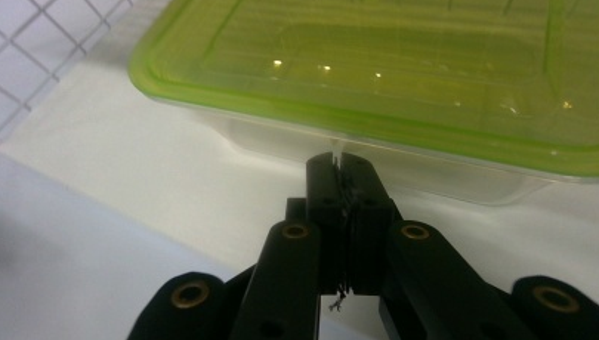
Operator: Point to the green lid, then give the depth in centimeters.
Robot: [404, 71], 15.6 cm
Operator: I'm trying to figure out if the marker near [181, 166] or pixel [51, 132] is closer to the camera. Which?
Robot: I can't spot any marker.
